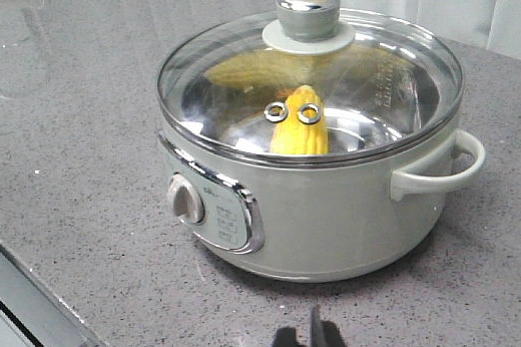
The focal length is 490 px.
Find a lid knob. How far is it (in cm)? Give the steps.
Location: (307, 20)
Edge pixels: (280, 21), (338, 21)
Size in the image = 338 - 280 = 58 px
Actual size ~ 4.2 cm
Depth = focal length * actual size / size in the image = 490 * 4.2 / 58 = 35.5 cm
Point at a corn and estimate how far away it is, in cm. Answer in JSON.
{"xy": [296, 137], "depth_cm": 33.2}
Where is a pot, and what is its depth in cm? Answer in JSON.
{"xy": [307, 208], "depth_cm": 33.1}
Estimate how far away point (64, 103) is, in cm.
64.3
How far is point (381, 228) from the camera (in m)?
0.358
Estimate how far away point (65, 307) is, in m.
0.407
